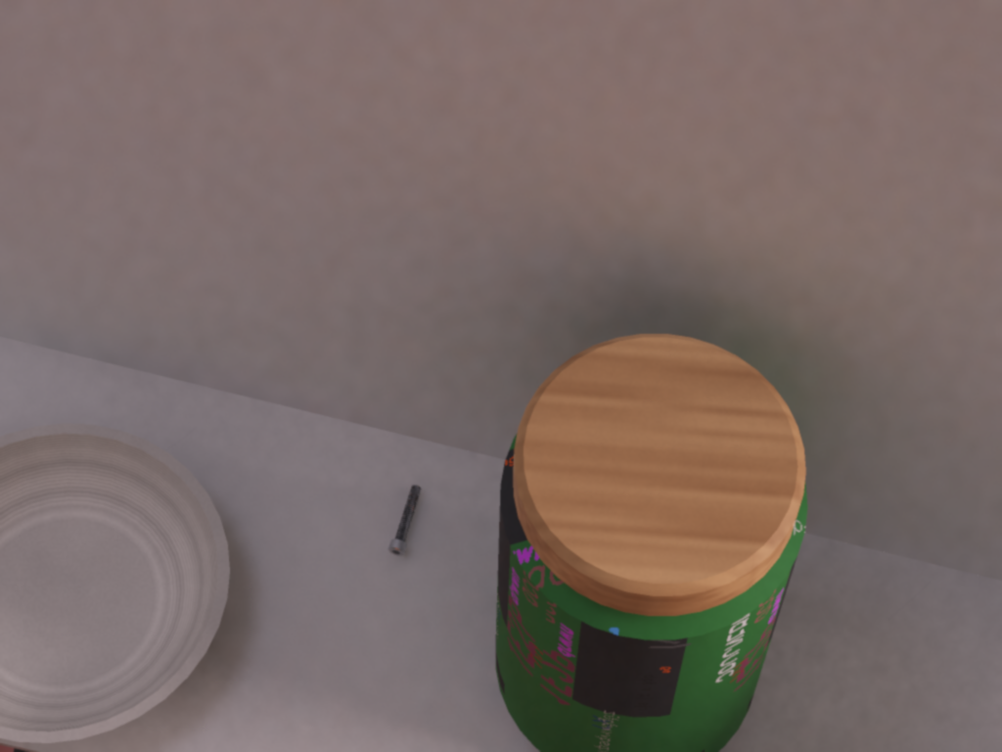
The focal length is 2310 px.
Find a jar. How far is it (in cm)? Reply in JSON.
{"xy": [645, 546], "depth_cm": 48.7}
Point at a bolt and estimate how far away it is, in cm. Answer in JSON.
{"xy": [405, 523], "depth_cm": 62.3}
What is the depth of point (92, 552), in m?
0.617
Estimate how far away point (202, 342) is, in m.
0.622
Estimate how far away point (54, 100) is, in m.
0.533
